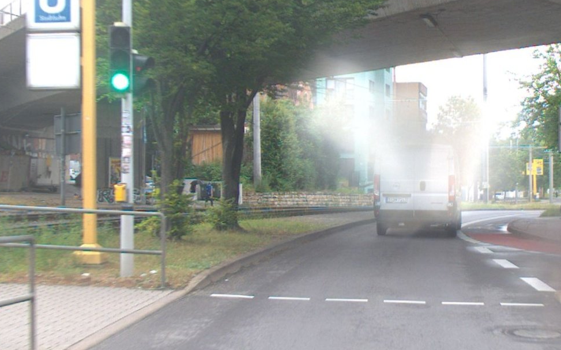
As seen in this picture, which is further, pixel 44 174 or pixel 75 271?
pixel 44 174

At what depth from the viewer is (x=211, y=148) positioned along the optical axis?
76915mm

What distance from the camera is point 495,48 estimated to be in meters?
35.2

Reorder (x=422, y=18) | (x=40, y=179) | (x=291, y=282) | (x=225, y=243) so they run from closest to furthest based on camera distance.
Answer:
(x=291, y=282) → (x=225, y=243) → (x=422, y=18) → (x=40, y=179)

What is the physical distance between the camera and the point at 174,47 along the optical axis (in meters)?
15.1

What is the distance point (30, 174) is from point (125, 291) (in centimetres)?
6099

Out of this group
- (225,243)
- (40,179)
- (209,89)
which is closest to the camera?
(225,243)

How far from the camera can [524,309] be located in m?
10.5

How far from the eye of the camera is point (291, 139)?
7495cm

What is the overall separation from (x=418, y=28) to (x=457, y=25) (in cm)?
140

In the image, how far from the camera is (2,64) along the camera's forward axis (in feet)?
211

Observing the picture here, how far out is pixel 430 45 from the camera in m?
35.1

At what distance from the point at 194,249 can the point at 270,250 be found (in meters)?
1.82

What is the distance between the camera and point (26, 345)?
8042mm

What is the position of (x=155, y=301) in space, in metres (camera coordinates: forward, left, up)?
(10.72, 1.41, -1.37)

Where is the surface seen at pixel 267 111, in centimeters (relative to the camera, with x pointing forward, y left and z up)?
(7509, 100, 485)

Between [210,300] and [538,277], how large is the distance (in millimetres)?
5315

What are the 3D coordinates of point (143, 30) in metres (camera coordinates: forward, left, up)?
(13.77, 2.00, 2.03)

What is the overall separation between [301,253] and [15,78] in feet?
180

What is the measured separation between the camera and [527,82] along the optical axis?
156ft

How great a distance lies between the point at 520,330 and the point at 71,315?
14.7ft

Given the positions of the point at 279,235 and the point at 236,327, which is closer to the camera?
the point at 236,327

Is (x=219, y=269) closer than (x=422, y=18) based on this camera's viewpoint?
Yes
